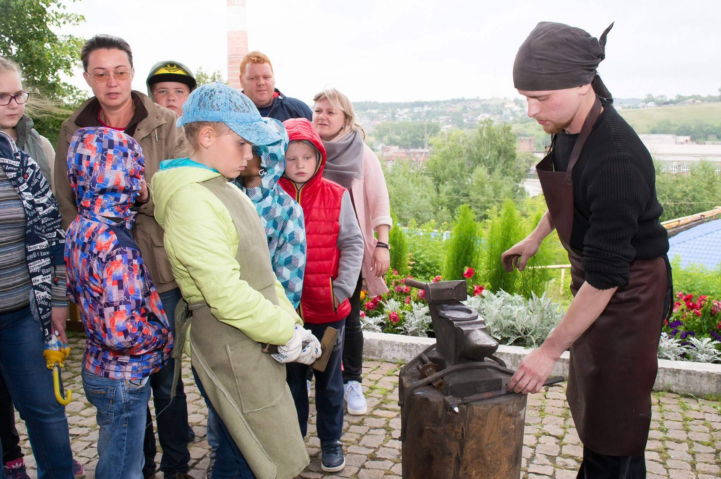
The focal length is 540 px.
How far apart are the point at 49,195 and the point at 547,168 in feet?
7.47

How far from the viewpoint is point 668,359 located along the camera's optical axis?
4.37m

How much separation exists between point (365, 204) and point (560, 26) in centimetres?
203

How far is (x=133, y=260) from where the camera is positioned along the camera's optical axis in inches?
85.6

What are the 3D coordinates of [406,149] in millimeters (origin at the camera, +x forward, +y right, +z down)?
(60206, 5126, -9964)

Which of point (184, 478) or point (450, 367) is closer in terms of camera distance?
point (450, 367)

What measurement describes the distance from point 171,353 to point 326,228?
1.05 metres

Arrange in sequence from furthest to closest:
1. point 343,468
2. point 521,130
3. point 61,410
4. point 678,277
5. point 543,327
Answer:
1. point 521,130
2. point 678,277
3. point 543,327
4. point 343,468
5. point 61,410

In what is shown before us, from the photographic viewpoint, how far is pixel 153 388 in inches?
110

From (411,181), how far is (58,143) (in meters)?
41.8

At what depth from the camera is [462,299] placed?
7.44ft

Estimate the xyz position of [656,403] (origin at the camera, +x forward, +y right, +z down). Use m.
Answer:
(3.95, 2.15, 1.20)

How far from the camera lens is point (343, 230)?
3113 mm

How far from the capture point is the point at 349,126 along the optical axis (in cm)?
370

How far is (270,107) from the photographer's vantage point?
3.96 meters

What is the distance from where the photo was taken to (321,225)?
3.02m

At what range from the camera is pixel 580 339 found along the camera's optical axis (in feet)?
7.33

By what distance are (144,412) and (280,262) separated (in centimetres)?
90

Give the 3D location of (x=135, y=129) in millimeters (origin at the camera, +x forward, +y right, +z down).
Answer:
(2790, -1161, -567)

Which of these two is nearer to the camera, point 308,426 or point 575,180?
point 575,180

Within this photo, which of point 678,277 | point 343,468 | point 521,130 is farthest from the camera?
point 521,130

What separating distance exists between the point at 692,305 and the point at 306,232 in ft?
12.2
